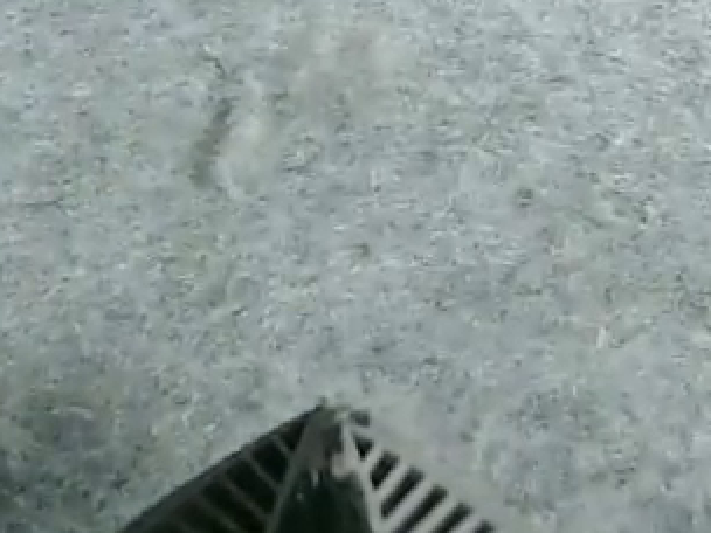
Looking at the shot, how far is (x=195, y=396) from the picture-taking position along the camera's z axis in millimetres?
222

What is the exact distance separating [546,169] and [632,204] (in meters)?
0.023

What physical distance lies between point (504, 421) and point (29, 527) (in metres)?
0.097

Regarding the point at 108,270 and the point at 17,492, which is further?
the point at 108,270

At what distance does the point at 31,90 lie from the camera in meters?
0.275

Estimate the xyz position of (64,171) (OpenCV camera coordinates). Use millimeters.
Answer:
(-71, -23, 258)

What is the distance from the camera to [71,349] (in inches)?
8.98

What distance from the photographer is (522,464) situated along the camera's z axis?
216 millimetres

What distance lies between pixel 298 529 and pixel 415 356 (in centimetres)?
11.6

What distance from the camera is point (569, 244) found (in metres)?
0.252

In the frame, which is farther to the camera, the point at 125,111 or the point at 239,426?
the point at 125,111

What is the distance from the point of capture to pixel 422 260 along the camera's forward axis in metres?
0.246

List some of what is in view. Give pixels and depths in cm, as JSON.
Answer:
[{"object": "gray tabletop", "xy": [347, 64], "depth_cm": 28.6}]

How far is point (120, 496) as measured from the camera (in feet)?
0.684

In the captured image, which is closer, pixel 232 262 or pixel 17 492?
pixel 17 492

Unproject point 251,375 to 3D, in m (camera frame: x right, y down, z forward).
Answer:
(-0.022, 0.023, 0.226)

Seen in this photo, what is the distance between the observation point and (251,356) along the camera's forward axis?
22.9 cm

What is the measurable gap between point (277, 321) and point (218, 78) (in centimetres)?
7.9
